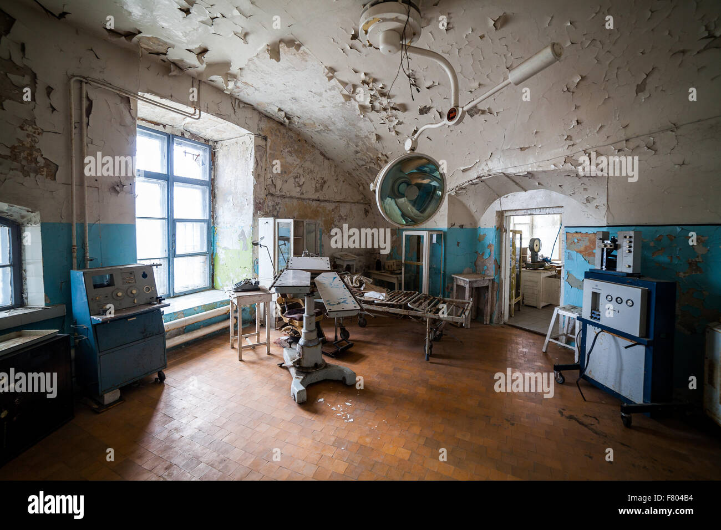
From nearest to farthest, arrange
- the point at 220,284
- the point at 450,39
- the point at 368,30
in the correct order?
the point at 368,30
the point at 450,39
the point at 220,284

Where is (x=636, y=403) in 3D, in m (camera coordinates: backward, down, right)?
(-2.96, 1.39, 2.77)

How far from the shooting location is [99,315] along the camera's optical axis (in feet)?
9.84

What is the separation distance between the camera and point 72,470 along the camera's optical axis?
7.41 feet

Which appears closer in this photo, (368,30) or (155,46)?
(368,30)

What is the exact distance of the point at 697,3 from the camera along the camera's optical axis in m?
2.47

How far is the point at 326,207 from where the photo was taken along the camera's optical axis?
22.8 ft

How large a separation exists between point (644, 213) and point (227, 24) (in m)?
5.38

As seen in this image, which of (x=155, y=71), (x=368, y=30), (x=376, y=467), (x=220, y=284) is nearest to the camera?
(x=376, y=467)

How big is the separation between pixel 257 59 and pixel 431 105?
2513mm

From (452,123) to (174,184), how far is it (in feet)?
16.3

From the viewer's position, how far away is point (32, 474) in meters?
2.22

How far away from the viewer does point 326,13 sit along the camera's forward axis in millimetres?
3186

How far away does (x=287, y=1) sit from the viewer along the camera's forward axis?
3047 millimetres

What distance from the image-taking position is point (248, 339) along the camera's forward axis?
5.01 metres

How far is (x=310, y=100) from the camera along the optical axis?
4.98 metres

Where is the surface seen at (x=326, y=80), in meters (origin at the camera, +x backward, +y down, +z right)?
(-4.39, -2.75, -0.50)

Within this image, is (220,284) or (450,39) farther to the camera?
(220,284)

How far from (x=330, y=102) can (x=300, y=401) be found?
4.52 meters

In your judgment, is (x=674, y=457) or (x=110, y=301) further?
(x=110, y=301)

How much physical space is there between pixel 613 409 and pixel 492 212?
3.78 metres

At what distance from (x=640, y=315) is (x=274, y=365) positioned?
4224mm

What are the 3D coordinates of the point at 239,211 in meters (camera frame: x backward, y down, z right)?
(-5.60, -1.01, -2.29)
